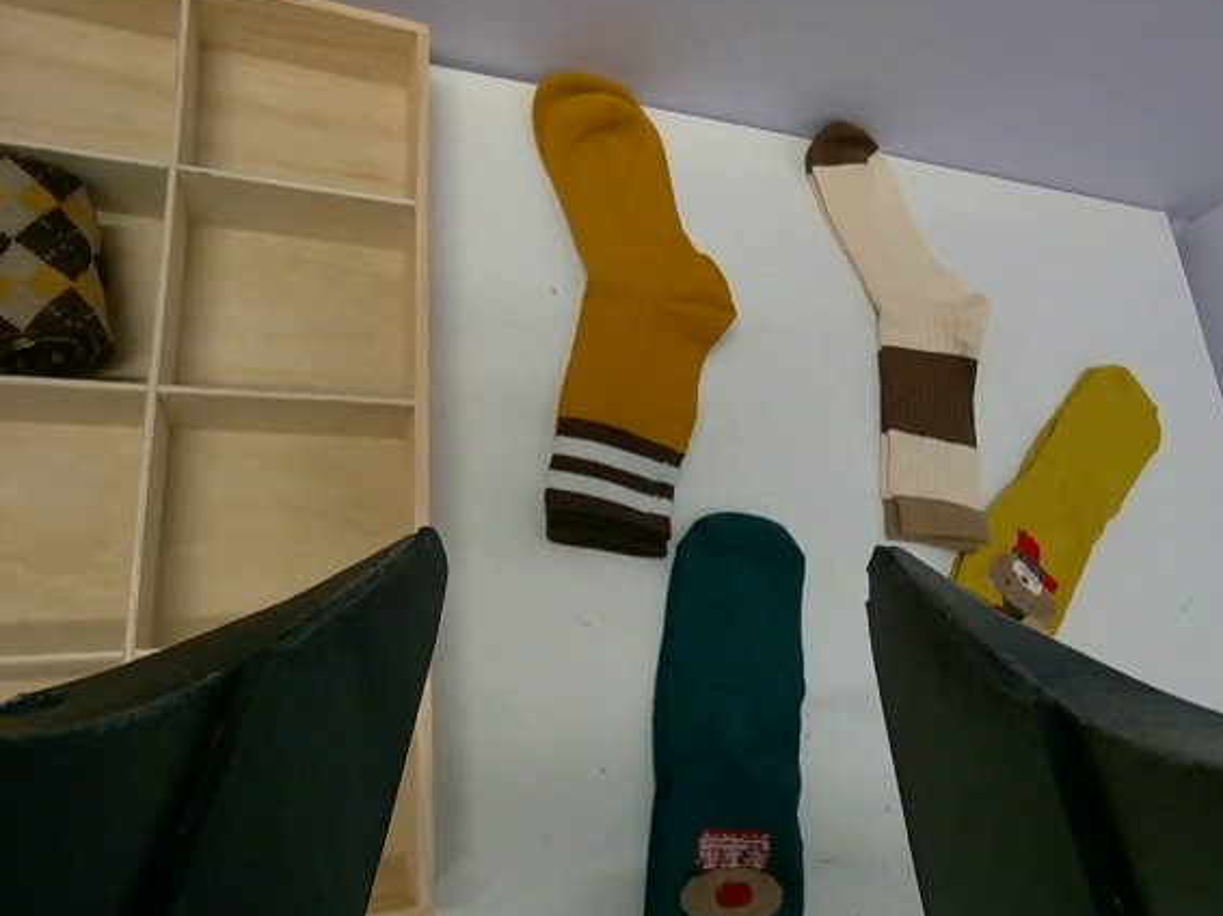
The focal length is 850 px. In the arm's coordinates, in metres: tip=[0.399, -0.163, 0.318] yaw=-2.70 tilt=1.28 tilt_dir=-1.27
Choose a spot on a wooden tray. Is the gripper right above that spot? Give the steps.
Wooden tray: pixel (279, 292)
Spot straight below the gripper: (411, 700)
Gap right in the image ≈ -0.092 m
Gap up in the image ≈ 0.195 m
Image right, in the arm's axes = (cos(yaw), sin(yaw)) = (cos(-2.70), sin(-2.70)) = (-0.904, -0.427)
Image up, in the arm's axes = (-sin(yaw), cos(yaw)) = (0.427, -0.904)
Move = gap right * image right + gap up * image up = -0.092 * (-0.904, -0.427) + 0.195 * (0.427, -0.904) = (0.166, -0.137) m
New position = tip + move = (0.399, -0.163) + (0.166, -0.137) = (0.565, -0.300) m
Length of the move = sqrt(0.166^2 + (-0.137)^2) = 0.215 m
Lined up (within 0.02 m)? 0.215 >= 0.02, so no
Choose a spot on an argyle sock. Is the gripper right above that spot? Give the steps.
Argyle sock: pixel (44, 260)
Spot straight below the gripper: (411, 700)
Gap right in the image ≈ -0.172 m
Gap up in the image ≈ 0.155 m
Image right, in the arm's axes = (cos(yaw), sin(yaw)) = (cos(-2.70), sin(-2.70)) = (-0.904, -0.427)
Image up, in the arm's axes = (-sin(yaw), cos(yaw)) = (0.427, -0.904)
Move = gap right * image right + gap up * image up = -0.172 * (-0.904, -0.427) + 0.155 * (0.427, -0.904) = (0.222, -0.067) m
New position = tip + move = (0.399, -0.163) + (0.222, -0.067) = (0.621, -0.230) m
Length of the move = sqrt(0.222^2 + (-0.067)^2) = 0.232 m
Lined up (within 0.02 m)? 0.232 >= 0.02, so no
